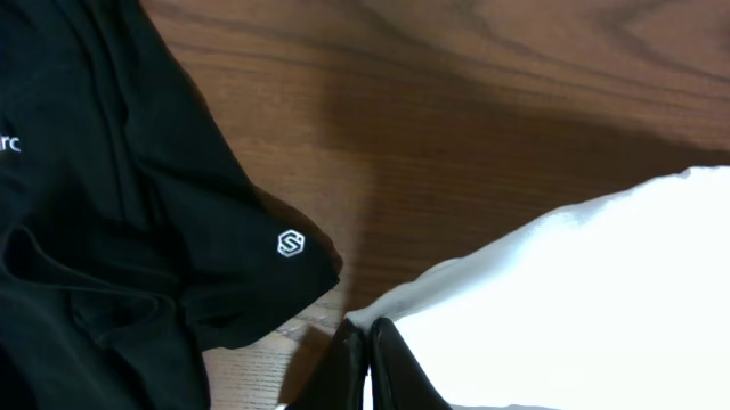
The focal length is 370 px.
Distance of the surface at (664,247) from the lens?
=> About 24.0 cm from the camera.
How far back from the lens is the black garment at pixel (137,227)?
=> That's 22.9 cm.
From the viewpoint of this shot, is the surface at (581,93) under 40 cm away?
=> yes
